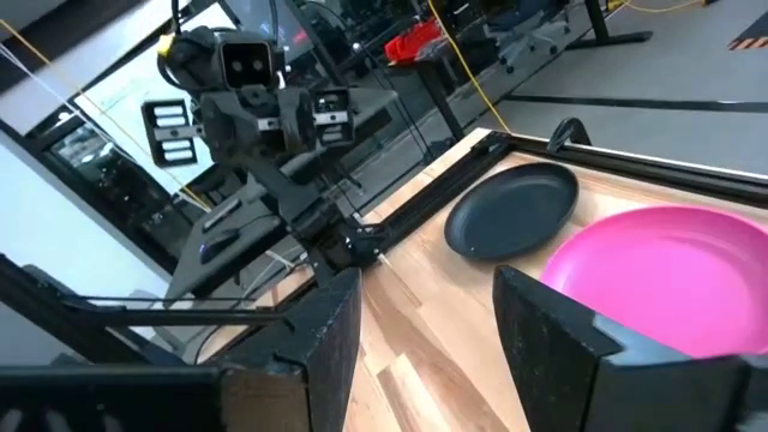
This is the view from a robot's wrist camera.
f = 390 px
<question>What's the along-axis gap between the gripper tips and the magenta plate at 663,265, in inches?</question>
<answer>The magenta plate at 663,265 is 9.6 in ahead.</answer>
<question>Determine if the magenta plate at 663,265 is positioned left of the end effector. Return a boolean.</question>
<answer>false</answer>
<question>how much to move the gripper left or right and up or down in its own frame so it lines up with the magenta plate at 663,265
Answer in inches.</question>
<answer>It's 10.1 in right and 4.9 in down in the gripper's frame.</answer>
